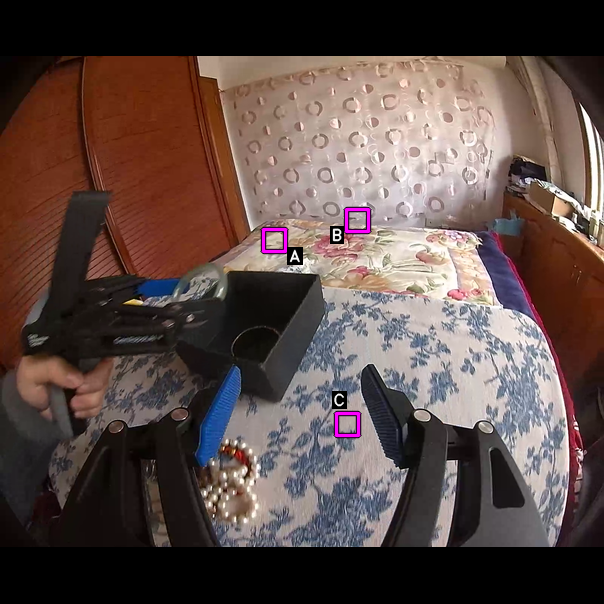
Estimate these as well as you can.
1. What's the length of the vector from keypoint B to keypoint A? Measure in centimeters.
106.0
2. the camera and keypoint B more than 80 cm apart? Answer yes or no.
Yes.
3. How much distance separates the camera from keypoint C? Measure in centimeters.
17.0
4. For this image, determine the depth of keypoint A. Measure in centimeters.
125.0
